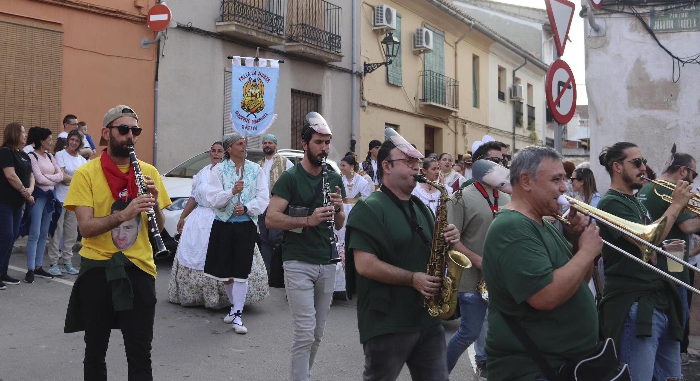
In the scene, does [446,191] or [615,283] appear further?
[615,283]

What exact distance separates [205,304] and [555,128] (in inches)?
171

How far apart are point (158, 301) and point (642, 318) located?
5672 mm

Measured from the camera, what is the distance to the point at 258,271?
7823mm

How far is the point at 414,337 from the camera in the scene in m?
3.52

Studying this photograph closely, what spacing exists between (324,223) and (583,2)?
5.18 meters

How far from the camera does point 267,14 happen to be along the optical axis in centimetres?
1590

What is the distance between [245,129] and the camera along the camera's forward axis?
7.68 meters

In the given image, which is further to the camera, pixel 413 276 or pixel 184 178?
pixel 184 178

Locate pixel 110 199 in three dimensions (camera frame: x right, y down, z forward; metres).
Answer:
(-1.41, 0.05, 3.91)

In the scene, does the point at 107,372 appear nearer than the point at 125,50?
Yes

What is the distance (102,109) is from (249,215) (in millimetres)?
7098

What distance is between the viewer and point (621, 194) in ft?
14.3

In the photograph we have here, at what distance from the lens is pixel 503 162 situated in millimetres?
5654

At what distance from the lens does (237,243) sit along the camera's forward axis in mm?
6901

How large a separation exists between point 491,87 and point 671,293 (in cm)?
2446

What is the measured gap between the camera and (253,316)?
756cm

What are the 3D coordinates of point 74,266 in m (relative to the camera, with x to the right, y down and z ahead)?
(-4.02, 1.11, 9.67)

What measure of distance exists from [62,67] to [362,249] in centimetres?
1051

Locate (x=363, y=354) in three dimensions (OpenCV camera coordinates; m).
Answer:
(0.13, 1.57, 6.36)

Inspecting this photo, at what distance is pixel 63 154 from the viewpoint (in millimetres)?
9487

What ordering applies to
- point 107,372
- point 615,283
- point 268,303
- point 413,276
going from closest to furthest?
point 413,276 < point 615,283 < point 107,372 < point 268,303

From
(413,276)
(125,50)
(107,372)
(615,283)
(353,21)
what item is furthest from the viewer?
(353,21)
